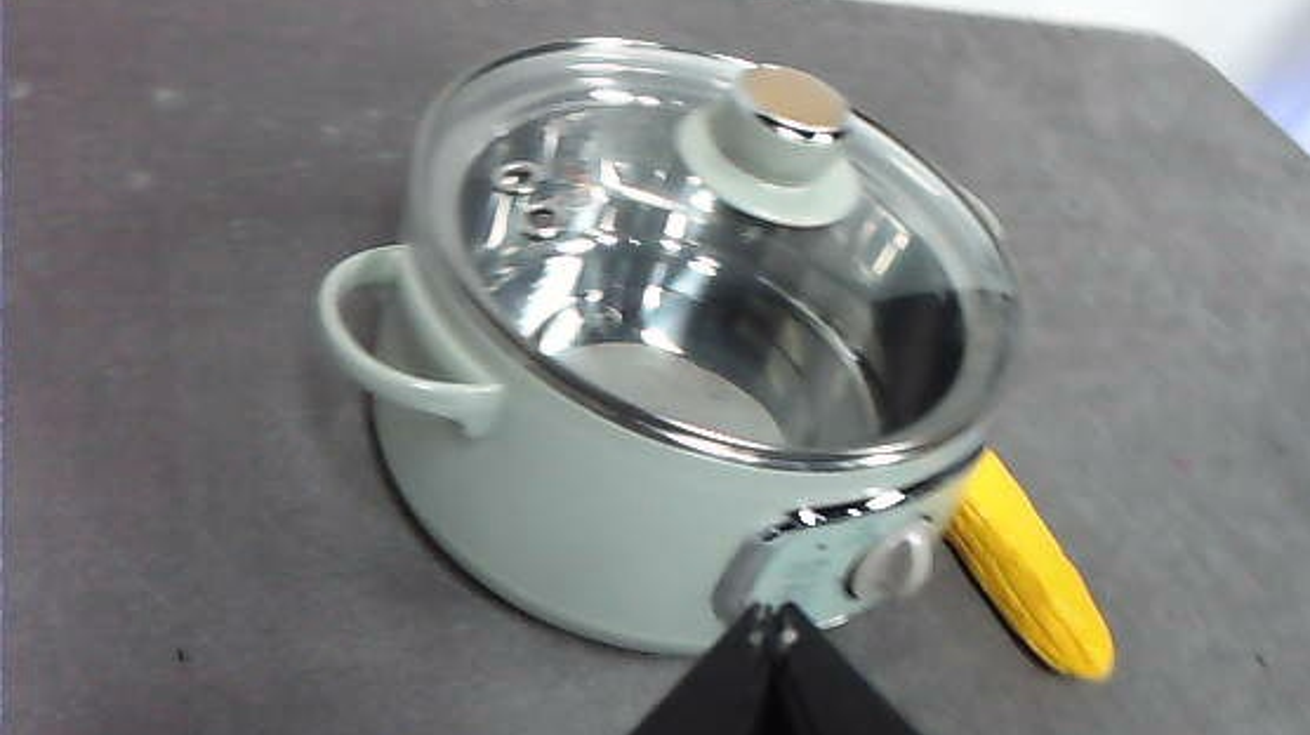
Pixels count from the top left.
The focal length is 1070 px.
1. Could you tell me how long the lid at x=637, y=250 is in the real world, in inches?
around 9.4 in
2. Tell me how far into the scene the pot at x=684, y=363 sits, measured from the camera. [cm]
That's 52.3 cm.
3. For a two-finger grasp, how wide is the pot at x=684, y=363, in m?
Roughly 0.221 m.
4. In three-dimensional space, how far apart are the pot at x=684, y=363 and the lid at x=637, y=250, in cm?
Approximately 6.1 cm.
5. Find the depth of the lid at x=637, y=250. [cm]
49.6 cm or so.
